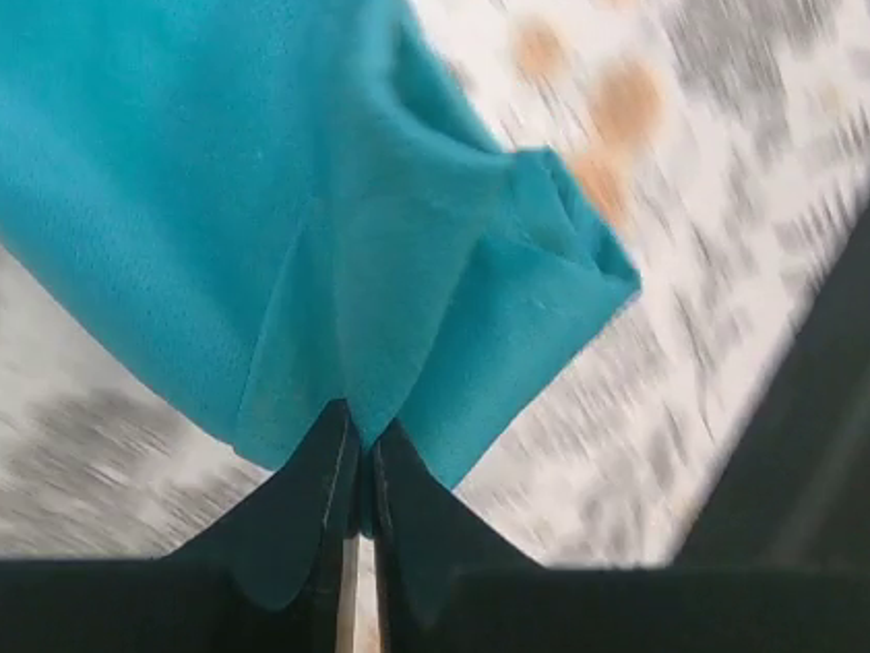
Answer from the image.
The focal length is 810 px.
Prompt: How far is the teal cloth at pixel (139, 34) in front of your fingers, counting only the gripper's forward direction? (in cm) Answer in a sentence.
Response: The teal cloth at pixel (139, 34) lies ahead of the gripper tips, along the gripper axis, by 10.2 cm.

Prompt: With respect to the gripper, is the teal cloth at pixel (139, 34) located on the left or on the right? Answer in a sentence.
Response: Compared with the jaws, the teal cloth at pixel (139, 34) is off to the left.

